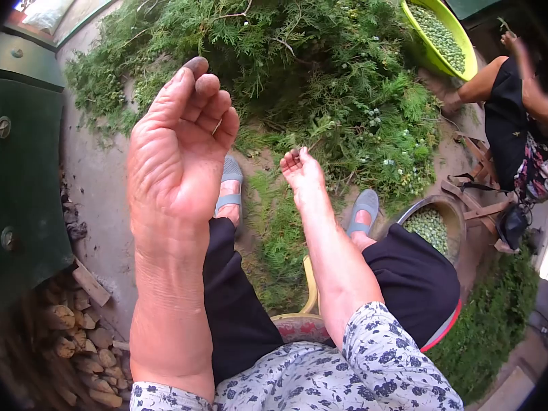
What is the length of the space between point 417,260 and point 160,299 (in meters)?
0.41

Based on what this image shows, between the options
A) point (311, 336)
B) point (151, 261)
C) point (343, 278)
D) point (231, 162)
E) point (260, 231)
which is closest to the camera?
point (151, 261)

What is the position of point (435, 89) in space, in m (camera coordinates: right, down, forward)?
(0.624, -0.442, 0.532)

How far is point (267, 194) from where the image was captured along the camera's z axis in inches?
24.66

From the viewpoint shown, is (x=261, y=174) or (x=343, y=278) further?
(x=261, y=174)

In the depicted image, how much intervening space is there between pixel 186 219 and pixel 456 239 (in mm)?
931

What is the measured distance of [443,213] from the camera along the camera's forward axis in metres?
0.60

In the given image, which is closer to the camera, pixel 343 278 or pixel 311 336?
pixel 343 278

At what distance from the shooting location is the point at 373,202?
61.9 cm

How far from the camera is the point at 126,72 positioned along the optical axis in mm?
492

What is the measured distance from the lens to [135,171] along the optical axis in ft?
0.35

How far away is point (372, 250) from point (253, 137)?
449 millimetres

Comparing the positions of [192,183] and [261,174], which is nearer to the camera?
[192,183]

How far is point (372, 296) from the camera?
249 millimetres

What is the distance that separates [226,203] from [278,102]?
0.982ft

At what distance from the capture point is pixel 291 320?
40.0 cm

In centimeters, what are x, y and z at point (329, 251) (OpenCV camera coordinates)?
(8.4, 6.9, 30.3)

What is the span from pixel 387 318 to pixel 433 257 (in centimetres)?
17.7

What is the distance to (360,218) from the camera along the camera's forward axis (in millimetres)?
606

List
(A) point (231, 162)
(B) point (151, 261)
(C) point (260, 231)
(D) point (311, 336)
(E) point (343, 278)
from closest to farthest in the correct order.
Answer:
(B) point (151, 261), (E) point (343, 278), (D) point (311, 336), (A) point (231, 162), (C) point (260, 231)

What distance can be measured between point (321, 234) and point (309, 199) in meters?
0.07

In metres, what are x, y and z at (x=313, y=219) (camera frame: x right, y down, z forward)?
(0.065, 0.023, 0.344)

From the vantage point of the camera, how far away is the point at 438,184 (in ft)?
2.18
